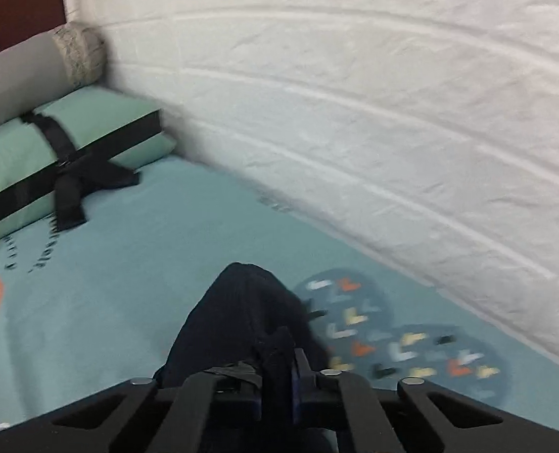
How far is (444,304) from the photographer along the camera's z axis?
0.251m

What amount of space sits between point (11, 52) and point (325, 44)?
56.0 cm

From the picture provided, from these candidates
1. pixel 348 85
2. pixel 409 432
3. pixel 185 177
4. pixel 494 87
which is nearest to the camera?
pixel 409 432

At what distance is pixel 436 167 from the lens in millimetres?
269

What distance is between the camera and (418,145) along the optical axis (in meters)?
0.272

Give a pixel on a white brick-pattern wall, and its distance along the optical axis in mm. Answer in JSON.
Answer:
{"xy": [429, 111], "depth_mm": 252}

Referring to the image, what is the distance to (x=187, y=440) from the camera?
5.8 centimetres

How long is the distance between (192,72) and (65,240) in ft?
0.840

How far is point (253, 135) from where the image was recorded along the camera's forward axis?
41.3cm

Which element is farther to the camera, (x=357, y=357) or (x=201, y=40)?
(x=201, y=40)

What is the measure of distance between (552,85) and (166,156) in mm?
448

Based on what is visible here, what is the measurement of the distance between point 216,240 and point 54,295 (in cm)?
15.5

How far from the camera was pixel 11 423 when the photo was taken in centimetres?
18.0

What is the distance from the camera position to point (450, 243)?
11.36 inches

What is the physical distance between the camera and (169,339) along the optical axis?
23.9 cm

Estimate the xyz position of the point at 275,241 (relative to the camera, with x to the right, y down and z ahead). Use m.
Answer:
(-0.003, 0.013, 0.322)

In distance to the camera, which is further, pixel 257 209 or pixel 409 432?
pixel 257 209

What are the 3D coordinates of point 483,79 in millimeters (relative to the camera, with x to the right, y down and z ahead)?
(136, -101, 209)

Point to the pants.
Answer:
[237, 318]
